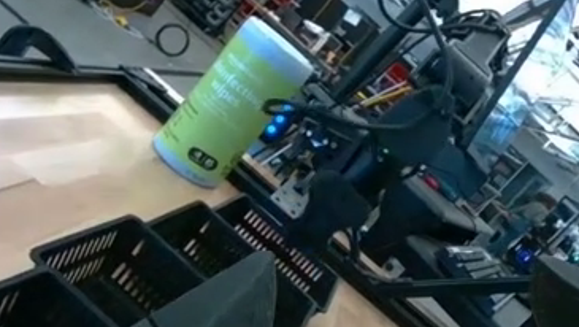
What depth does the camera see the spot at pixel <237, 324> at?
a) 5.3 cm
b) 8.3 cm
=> b
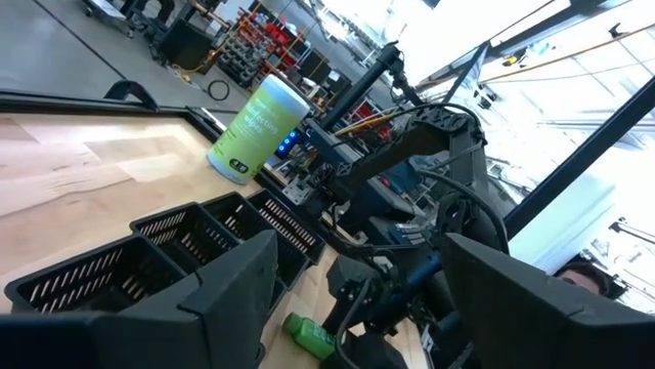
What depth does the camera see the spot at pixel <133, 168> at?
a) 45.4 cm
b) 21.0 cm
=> a
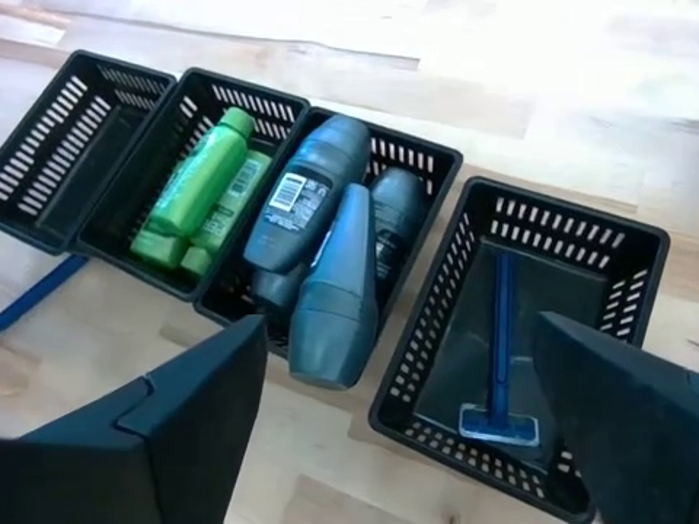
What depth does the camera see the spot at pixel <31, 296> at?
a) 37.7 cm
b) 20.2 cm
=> a
